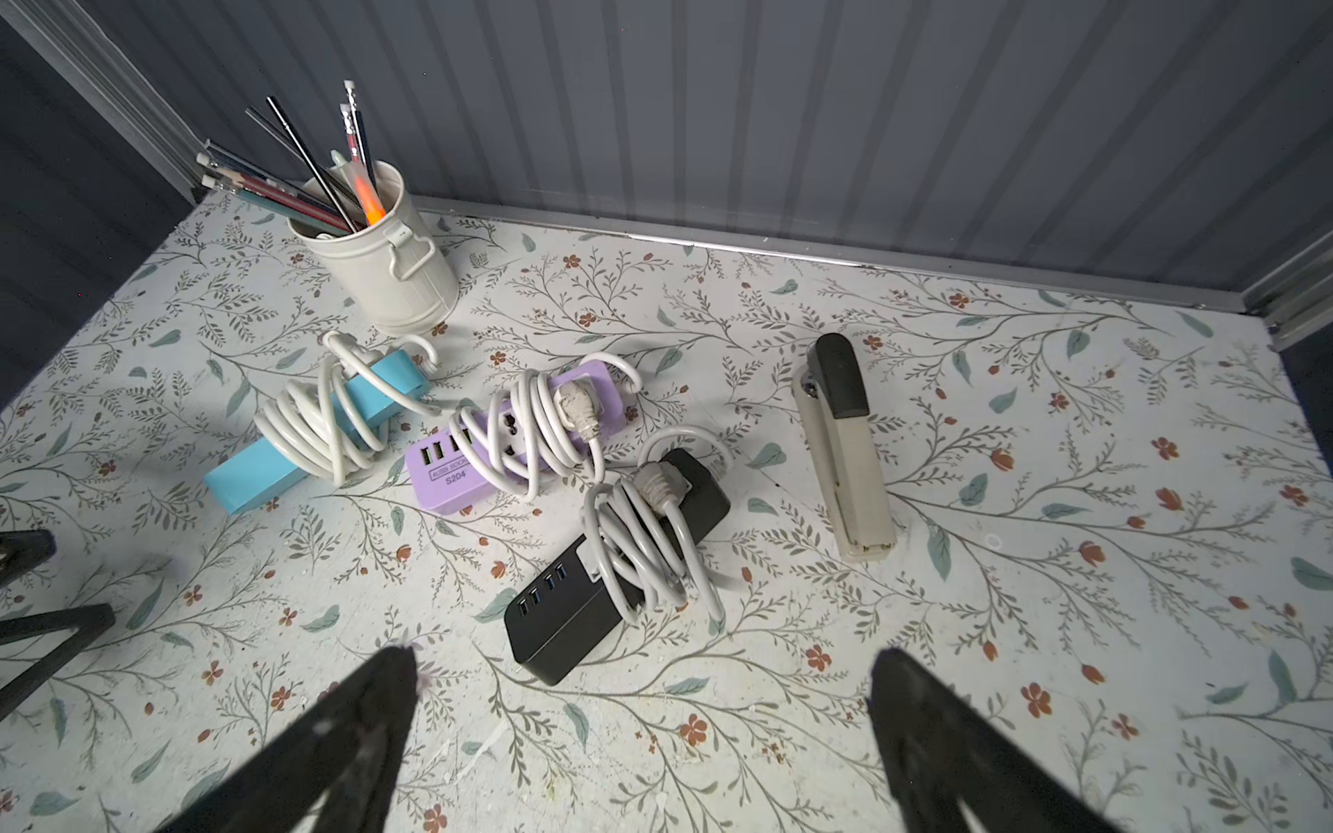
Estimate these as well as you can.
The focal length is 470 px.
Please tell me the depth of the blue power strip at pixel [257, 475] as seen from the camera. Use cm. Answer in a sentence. Relative to the camera, the blue power strip at pixel [257, 475] sits at a depth of 33.5 cm.
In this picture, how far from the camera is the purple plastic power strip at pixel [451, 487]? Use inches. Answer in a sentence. From the viewpoint of this photo, the purple plastic power strip at pixel [451, 487] is 12.9 in away.
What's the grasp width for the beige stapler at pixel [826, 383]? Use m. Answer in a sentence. A grasp on the beige stapler at pixel [826, 383] requires a jaw opening of about 0.045 m.
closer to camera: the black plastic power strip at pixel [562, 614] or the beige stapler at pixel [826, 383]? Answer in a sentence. The nearer to the camera, of the black plastic power strip at pixel [562, 614] and the beige stapler at pixel [826, 383], is the black plastic power strip.
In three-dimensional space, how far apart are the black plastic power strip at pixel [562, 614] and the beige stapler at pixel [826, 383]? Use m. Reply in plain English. Straight-line distance, the black plastic power strip at pixel [562, 614] to the beige stapler at pixel [826, 383]: 0.229 m.
